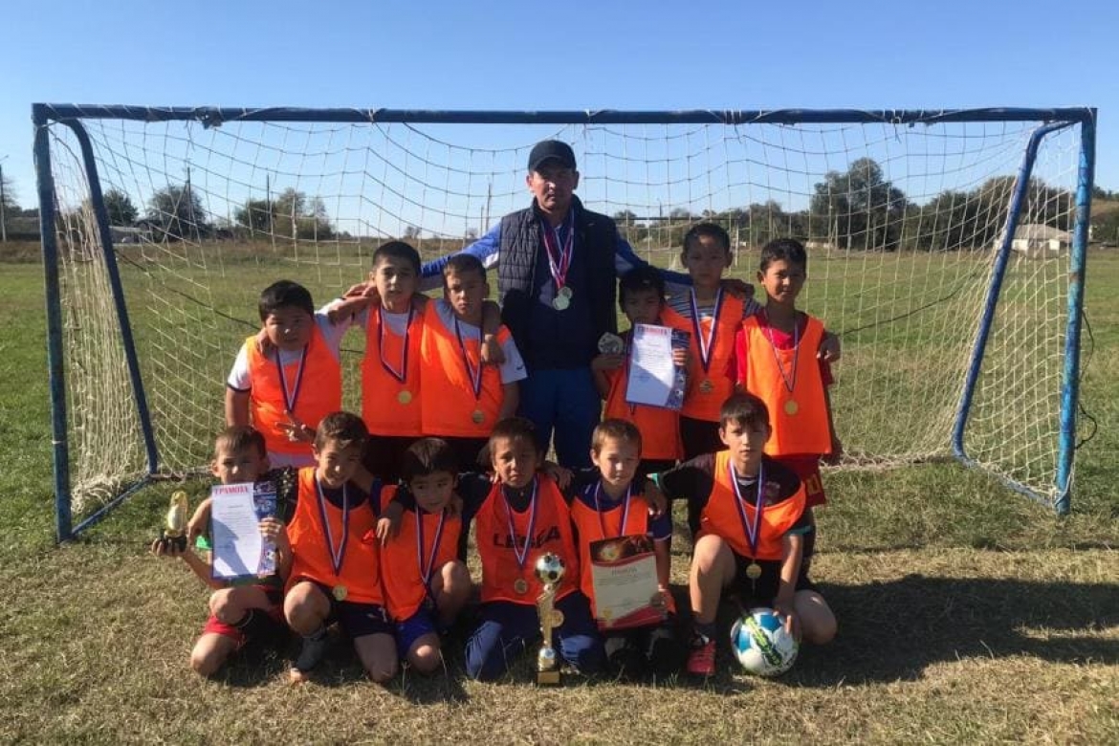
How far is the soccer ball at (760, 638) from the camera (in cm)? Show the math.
Endpoints: (730, 643), (798, 644)
Real span: about 27.9 cm
Span in pixels = sqrt((798 - 730)^2 + (644 - 643)^2) = 68 px
Focal length: about 790 px
Depth = focal length * real span / span in pixels = 790 * 27.9 / 68 = 324.1 cm
